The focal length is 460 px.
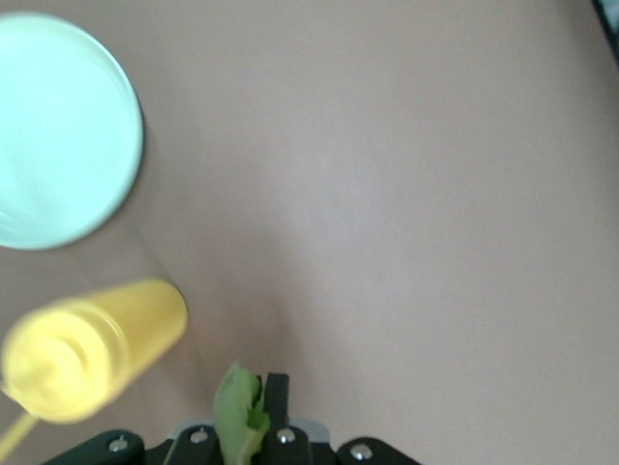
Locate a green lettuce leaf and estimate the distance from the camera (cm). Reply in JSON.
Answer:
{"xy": [241, 419], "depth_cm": 12.8}

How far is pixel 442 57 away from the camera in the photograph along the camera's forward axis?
1.363 ft

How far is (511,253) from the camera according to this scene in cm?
41.9

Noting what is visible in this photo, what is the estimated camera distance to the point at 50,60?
1.303 ft

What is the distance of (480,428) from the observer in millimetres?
419

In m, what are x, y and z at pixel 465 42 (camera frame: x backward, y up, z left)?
(-0.416, 0.170, -0.139)

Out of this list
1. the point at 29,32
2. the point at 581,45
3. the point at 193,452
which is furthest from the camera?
the point at 581,45

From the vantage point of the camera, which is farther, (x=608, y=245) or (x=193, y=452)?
(x=608, y=245)

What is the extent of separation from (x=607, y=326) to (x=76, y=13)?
558 millimetres

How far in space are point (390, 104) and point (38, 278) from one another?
35.6 centimetres

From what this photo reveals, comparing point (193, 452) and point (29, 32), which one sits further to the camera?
point (29, 32)

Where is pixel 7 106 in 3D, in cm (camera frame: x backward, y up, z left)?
(-39.9, 11.3, 27.0)

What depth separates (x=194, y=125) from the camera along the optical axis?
410 mm

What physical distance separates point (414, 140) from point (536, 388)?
250mm

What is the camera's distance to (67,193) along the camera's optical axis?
0.399 metres

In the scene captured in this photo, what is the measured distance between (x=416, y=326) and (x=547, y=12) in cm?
30.5

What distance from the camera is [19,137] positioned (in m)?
0.400

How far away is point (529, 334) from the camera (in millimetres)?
420
